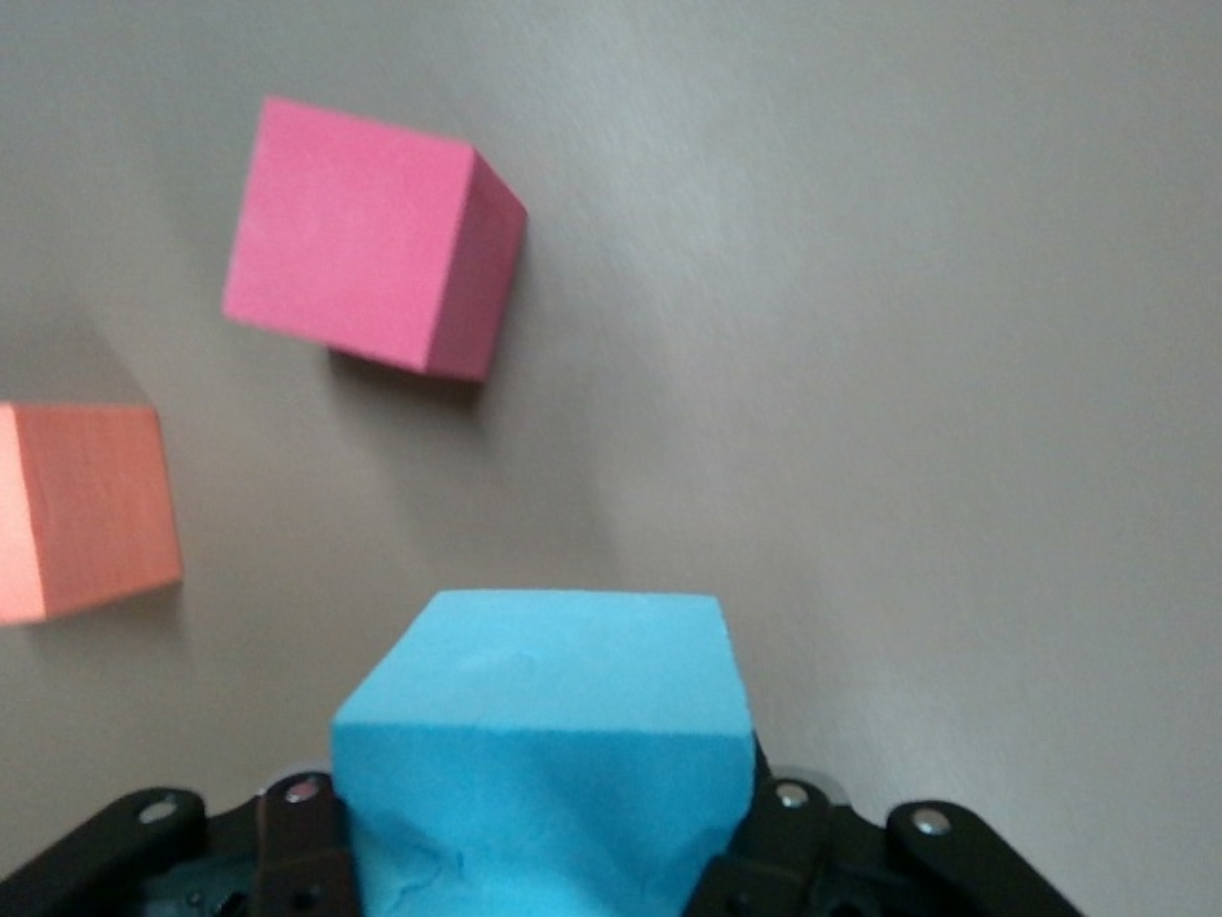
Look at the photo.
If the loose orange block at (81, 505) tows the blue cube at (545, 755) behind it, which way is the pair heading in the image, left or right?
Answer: left
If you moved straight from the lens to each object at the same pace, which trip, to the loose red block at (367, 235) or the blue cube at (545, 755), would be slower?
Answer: the loose red block
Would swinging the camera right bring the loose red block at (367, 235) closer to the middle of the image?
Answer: no
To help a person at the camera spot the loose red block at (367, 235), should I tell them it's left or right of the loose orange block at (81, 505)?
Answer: right
